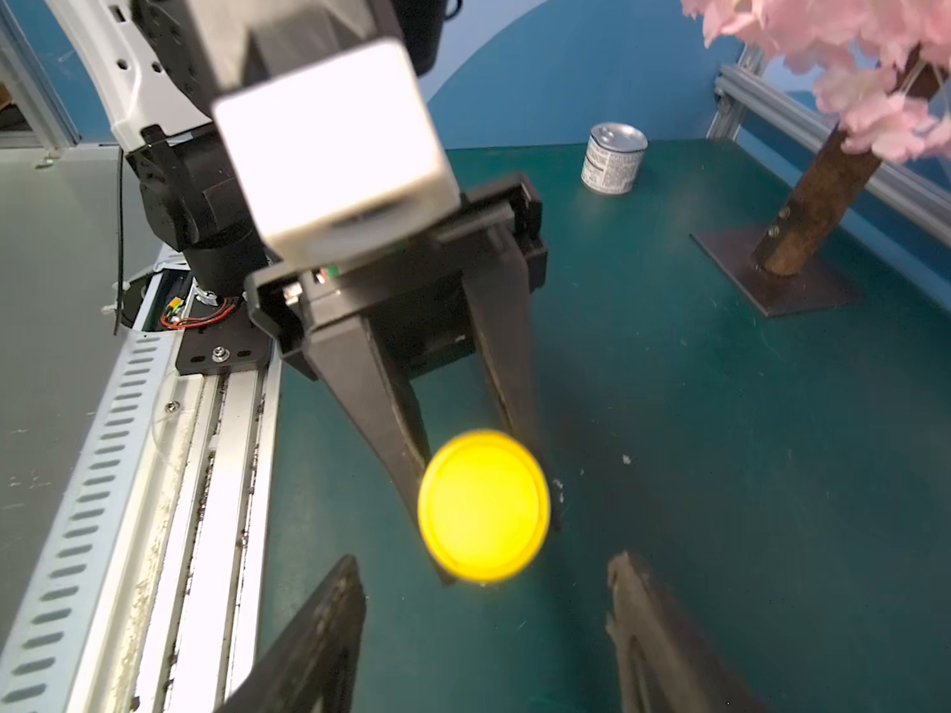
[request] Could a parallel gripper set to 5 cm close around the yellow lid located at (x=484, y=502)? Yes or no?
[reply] yes
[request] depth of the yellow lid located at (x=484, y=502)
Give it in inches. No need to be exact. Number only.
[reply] 4
